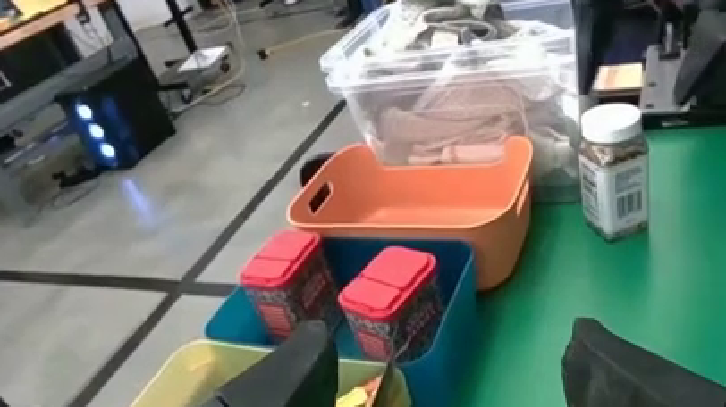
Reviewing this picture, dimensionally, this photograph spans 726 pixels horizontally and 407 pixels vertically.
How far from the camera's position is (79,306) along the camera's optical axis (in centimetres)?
226.4

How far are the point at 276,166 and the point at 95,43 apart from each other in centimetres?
159.1

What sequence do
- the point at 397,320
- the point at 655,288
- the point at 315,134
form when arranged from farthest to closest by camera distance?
the point at 315,134, the point at 655,288, the point at 397,320

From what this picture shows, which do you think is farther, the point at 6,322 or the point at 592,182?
the point at 6,322

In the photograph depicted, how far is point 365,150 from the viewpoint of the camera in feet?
1.963

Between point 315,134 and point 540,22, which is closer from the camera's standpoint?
point 540,22

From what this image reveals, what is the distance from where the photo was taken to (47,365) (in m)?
2.000

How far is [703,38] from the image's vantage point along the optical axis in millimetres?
395

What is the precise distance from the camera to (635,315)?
16.20 inches

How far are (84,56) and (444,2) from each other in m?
3.491

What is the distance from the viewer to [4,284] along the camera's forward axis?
2.604 m

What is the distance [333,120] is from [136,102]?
3.807ft

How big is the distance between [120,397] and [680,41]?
1721 millimetres

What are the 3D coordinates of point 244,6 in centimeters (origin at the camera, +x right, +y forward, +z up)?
(-108.4, 555.1, 181.0)

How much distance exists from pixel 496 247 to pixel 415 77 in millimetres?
173

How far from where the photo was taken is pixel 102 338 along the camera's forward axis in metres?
2.039

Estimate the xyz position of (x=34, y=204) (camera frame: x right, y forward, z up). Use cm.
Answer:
(-182.2, 332.0, -1.1)

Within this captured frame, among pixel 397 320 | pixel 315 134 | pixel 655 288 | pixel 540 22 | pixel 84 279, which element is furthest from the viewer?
pixel 315 134

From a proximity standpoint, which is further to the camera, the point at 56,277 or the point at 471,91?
the point at 56,277

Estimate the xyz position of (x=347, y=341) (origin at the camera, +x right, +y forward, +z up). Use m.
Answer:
(-0.012, 0.476, -0.115)

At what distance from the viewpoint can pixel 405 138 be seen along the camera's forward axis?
22.63 inches

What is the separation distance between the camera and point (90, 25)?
3427mm

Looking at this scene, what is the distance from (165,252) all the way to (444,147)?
2086 millimetres
